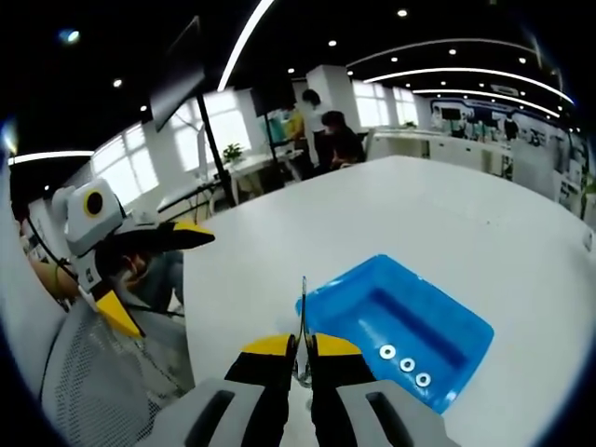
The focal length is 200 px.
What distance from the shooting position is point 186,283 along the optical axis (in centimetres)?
34.3

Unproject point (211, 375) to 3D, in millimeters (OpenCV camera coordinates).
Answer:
(-104, 160, 173)

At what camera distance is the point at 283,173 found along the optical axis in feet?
8.07

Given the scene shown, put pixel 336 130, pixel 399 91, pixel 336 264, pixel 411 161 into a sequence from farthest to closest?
pixel 399 91, pixel 336 130, pixel 411 161, pixel 336 264

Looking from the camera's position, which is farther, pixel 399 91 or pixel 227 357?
pixel 399 91

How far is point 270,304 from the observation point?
265mm

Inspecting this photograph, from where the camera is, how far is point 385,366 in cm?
15.2

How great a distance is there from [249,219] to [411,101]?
289.95 inches

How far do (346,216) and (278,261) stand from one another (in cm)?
19.7

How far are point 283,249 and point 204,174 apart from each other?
61.0cm

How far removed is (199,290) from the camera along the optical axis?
31.9 cm

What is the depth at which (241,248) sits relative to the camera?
0.42 metres

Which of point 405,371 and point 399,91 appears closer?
point 405,371

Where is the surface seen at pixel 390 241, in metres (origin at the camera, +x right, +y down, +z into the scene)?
(0.162, 0.004, 0.328)

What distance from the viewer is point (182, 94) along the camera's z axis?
1.657 ft

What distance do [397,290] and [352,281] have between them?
0.188ft

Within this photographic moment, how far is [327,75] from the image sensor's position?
9.534ft
